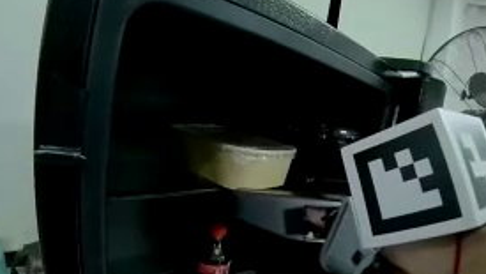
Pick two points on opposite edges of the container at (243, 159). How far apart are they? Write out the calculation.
True size: about 12.6 cm
Edges: (185, 148), (287, 173)
Size in the image = sqrt((287 - 185)^2 + (173 - 148)^2) = 105 px
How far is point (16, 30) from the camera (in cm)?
45.1
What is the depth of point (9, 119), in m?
0.483
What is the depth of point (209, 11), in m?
0.137
